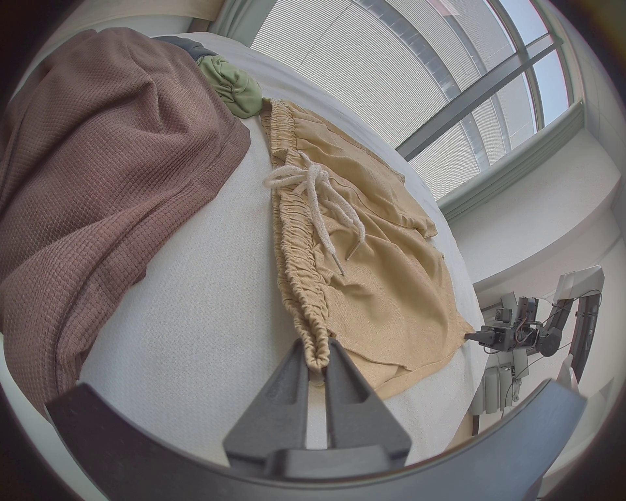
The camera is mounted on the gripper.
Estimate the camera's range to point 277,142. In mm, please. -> 166 millimetres
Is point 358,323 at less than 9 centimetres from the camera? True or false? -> false
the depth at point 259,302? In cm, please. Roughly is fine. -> 10 centimetres
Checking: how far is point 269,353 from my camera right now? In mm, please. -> 89 millimetres
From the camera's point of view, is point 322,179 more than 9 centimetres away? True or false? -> true
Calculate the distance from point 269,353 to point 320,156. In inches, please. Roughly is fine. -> 8 inches
